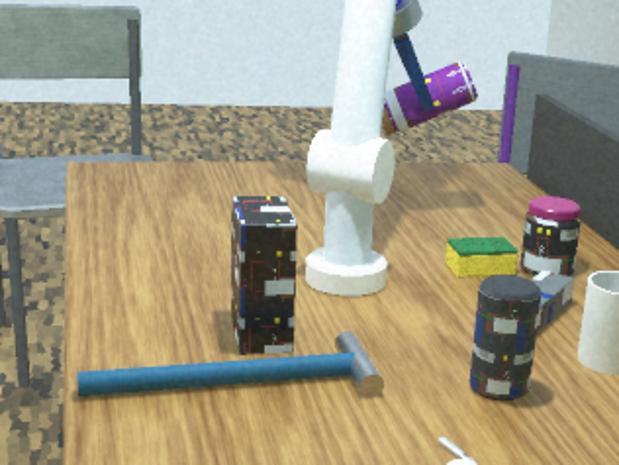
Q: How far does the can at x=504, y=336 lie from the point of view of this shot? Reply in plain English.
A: The z-distance from the camera to the can at x=504, y=336 is 110 cm.
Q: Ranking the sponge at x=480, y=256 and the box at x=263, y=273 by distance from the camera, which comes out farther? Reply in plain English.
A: Of the sponge at x=480, y=256 and the box at x=263, y=273, the one farther from the camera is the sponge.
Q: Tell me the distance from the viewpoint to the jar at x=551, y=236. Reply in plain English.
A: The jar at x=551, y=236 appears at a camera distance of 145 cm.
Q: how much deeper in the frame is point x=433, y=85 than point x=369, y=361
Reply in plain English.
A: Relative to the camera, point x=433, y=85 is deeper than point x=369, y=361 by 43 cm.
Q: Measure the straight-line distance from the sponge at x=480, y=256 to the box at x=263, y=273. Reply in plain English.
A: The estimated distance from the box at x=263, y=273 to the sponge at x=480, y=256 is 39 cm.
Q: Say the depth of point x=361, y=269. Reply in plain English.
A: The distance between the lens and point x=361, y=269 is 138 cm.
